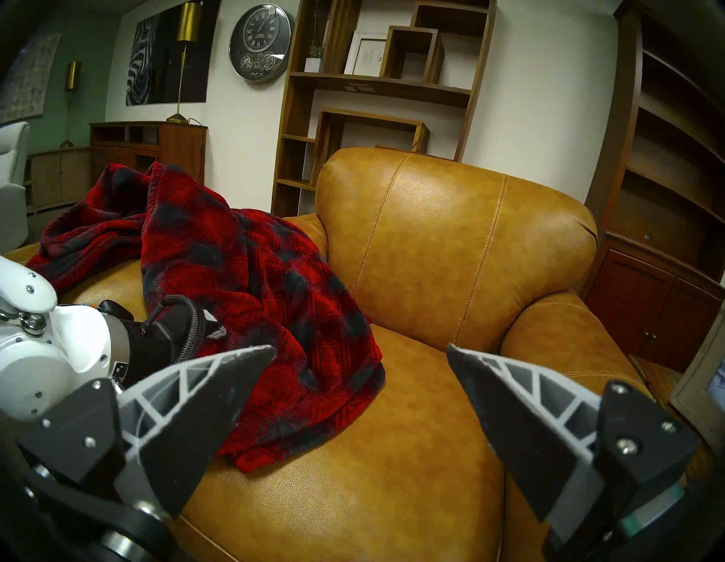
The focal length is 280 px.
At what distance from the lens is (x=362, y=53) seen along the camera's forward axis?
60.83 inches

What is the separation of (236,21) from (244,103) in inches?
27.97

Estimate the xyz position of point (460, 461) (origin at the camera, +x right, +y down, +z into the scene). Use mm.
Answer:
(145, 264, 358)

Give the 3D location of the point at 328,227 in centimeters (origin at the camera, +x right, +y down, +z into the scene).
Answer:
(-8.9, -14.6, 82.6)

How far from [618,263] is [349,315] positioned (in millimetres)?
1339

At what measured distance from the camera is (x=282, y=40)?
1692mm

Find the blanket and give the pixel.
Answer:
(236, 267)

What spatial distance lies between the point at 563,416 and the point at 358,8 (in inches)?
87.38

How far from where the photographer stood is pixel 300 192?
205.3 cm

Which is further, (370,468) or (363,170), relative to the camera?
(363,170)

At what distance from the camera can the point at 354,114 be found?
57.65 inches

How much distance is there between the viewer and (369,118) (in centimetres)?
145.3

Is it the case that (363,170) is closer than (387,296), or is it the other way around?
(387,296)

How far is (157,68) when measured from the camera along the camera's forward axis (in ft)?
7.205

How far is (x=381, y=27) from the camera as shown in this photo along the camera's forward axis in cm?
149.1

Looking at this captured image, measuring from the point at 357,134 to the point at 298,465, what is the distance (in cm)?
185.3

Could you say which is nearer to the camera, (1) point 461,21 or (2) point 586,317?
(2) point 586,317

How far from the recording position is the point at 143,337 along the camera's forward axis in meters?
0.237
